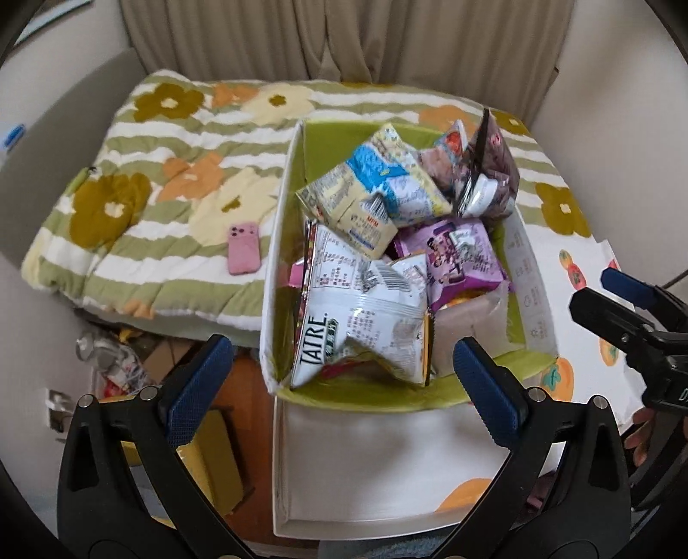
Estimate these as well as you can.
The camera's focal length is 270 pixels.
Tell me the distance between the camera and pixel (308,474). Reply in plain English. Answer: From the lens, pixel (308,474) is about 0.215 m away.
For pixel (300,200) and pixel (548,324), which is farther from the camera? Reply in plain English. Answer: Given pixel (300,200) and pixel (548,324), the farther one from the lens is pixel (300,200).
Quick sanity check: pixel (373,406) more than 0.074 m out from the camera? Answer: Yes.
Which one is deeper in the image, pixel (515,364) or pixel (340,376)? Reply in plain English. Answer: Of pixel (340,376) and pixel (515,364), the one sitting further away is pixel (340,376).
